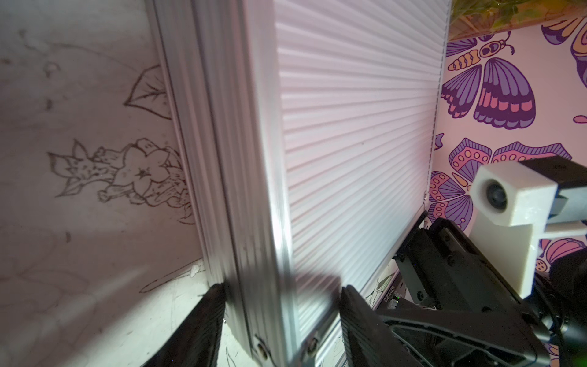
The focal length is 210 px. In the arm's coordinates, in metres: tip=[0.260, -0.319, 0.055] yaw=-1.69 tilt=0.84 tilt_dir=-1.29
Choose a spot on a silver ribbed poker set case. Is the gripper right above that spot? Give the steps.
Silver ribbed poker set case: at (304, 84)
Where the gripper would land: (284, 296)
Gap right in the image ≈ -0.016 m (as if seen from straight overhead; perspective puts the point's pixel right of the landing spot)
Gap up in the image ≈ 0.081 m
Image right, in the arm's axes = (cos(yaw), sin(yaw)) = (cos(-1.69), sin(-1.69)) = (-0.119, -0.993)
Image up, in the arm's axes = (-sin(yaw), cos(yaw)) = (0.993, -0.119)
Move = gap right * image right + gap up * image up = -0.016 * (-0.119, -0.993) + 0.081 * (0.993, -0.119) = (0.082, 0.006) m
New position = tip + move = (0.260, -0.319) + (0.082, 0.006) = (0.342, -0.313) m
Distance to move = sqrt(0.082^2 + 0.006^2) = 0.082 m
Lined up (within 0.02 m)? 0.082 >= 0.02, so no
